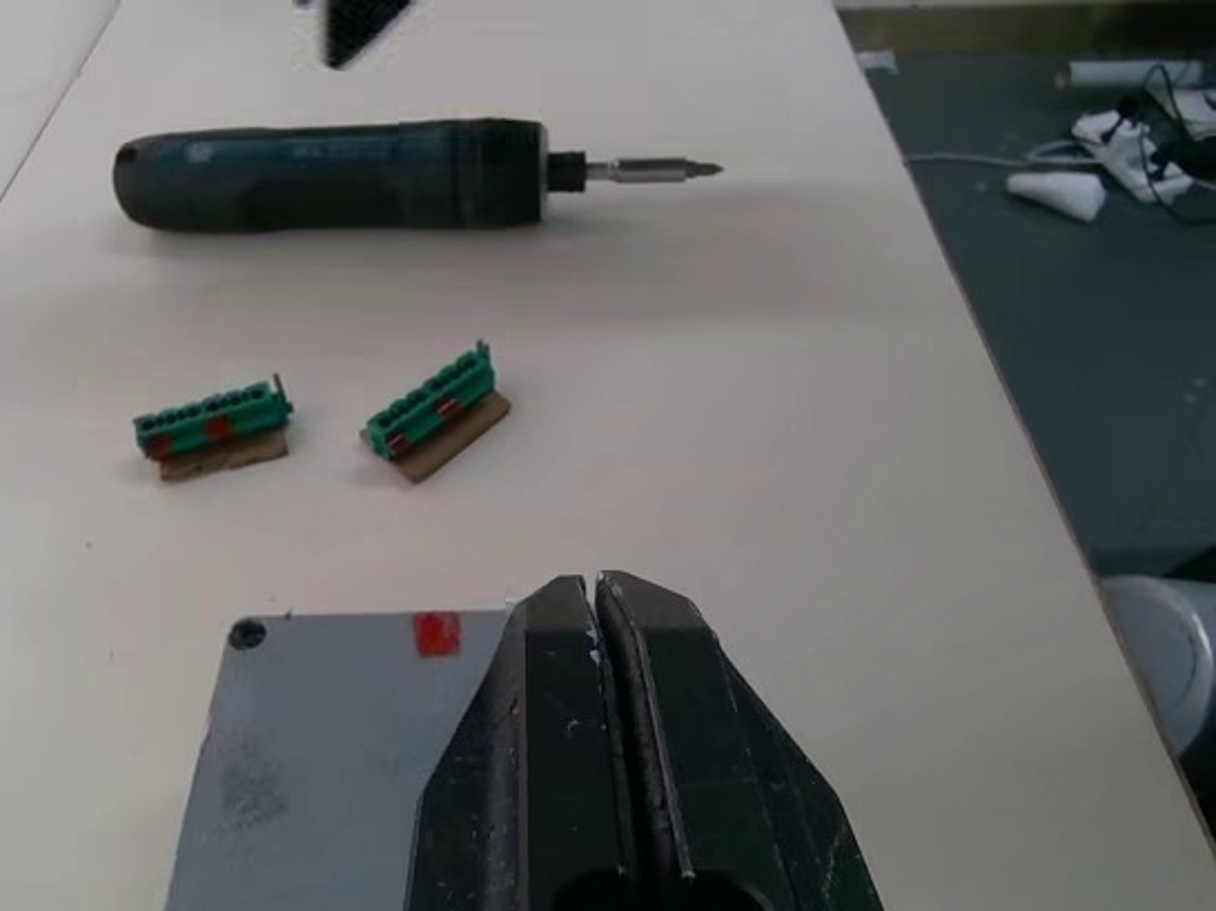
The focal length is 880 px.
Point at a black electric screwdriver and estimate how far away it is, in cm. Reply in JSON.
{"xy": [448, 172], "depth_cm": 29.8}
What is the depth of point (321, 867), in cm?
13.7
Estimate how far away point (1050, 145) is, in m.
1.37
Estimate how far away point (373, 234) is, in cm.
32.3
